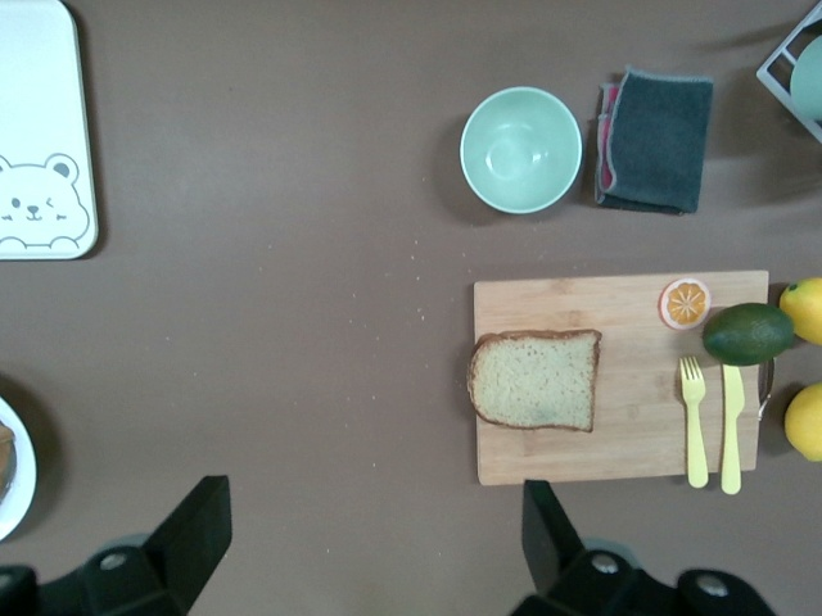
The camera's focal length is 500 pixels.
**Question:** If you reflected this image in a mirror held along its bottom edge, would the reflection show the orange slice seen at [686, 298] to the right or left of the bread slice seen at [532, 379]?
**Answer:** Right.

**Question:** Suppose the orange slice seen at [686, 298] leans over sideways onto the bread slice seen at [532, 379]. Which side of the orange slice seen at [686, 298] should be propped, left or right, camera's view?
**Answer:** Left.

